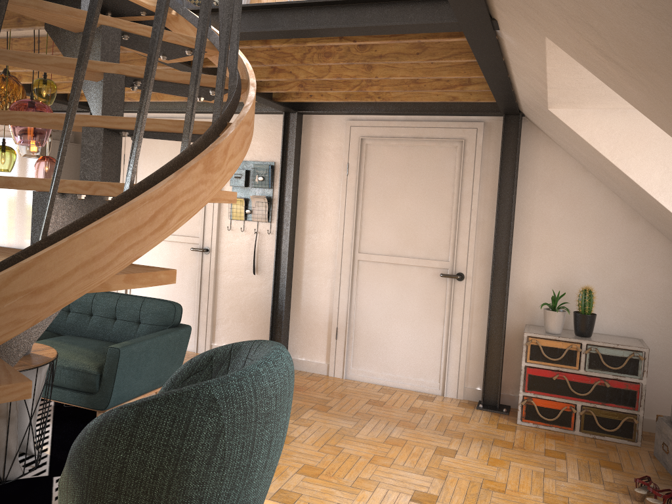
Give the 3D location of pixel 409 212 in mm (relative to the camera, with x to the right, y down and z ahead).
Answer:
(628, -123, 4994)

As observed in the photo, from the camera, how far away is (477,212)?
4.79 m

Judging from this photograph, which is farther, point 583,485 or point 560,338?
point 560,338

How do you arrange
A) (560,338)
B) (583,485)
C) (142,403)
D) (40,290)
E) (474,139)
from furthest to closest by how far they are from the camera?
(474,139) → (560,338) → (583,485) → (142,403) → (40,290)

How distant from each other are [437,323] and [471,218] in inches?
36.7

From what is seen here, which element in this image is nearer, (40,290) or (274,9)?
(40,290)

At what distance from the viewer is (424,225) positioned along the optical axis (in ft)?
16.2

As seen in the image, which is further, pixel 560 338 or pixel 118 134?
pixel 560 338

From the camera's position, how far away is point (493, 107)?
4.66 m

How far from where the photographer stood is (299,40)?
3.07 meters

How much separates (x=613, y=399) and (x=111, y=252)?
3.88 meters

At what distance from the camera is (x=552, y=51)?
7.36 ft

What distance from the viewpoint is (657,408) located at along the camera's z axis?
4361mm

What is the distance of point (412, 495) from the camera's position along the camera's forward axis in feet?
10.4

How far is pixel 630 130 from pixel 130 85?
266cm

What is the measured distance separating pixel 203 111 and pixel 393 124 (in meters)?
1.86

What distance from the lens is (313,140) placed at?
5305mm

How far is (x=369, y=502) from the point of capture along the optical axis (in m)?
3.05

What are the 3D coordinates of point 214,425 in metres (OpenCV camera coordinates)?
(-0.40, 0.66, 1.93)

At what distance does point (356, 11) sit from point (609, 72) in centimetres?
128

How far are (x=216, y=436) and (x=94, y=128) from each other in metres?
1.12

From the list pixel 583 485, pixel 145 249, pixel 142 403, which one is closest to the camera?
pixel 145 249

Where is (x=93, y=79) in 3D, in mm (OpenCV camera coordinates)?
(-975, -593, 2338)
